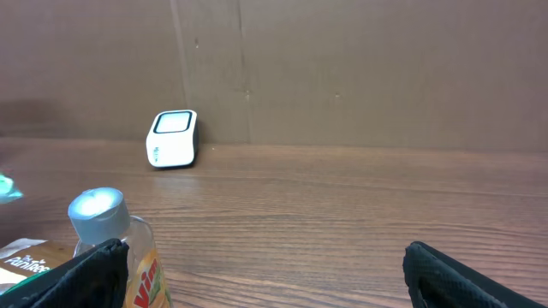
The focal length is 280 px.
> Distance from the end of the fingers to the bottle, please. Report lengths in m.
0.125 metres
